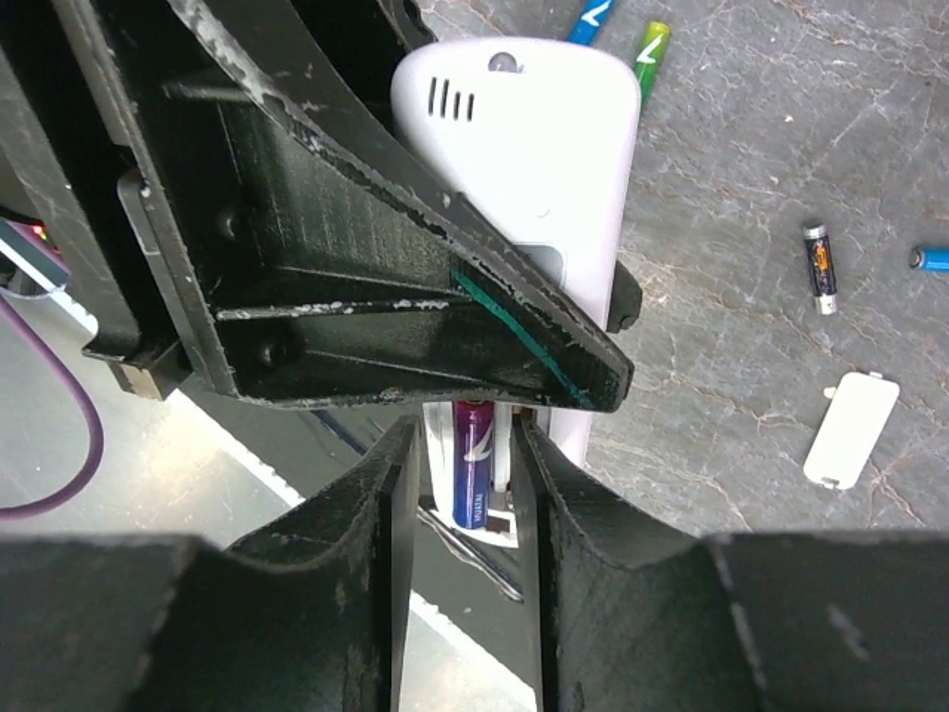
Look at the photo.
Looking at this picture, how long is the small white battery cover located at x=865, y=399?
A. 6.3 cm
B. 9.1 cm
A
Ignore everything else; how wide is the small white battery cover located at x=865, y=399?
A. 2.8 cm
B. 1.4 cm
A
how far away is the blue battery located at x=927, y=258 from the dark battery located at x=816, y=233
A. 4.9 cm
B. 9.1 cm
A
